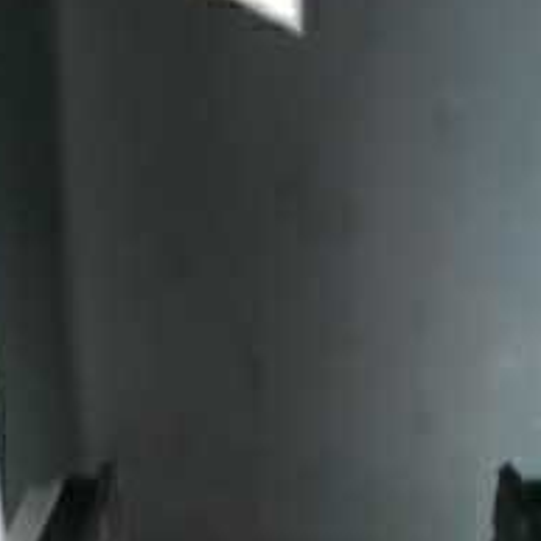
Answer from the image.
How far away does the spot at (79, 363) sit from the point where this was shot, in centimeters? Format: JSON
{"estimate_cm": 15.6}
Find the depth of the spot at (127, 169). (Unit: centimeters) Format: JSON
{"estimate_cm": 13.8}
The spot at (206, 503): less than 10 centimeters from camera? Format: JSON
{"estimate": false}
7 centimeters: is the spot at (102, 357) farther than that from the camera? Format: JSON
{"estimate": true}
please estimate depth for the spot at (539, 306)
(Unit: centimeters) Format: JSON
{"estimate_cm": 14.6}
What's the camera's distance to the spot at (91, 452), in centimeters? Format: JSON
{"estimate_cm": 16.5}
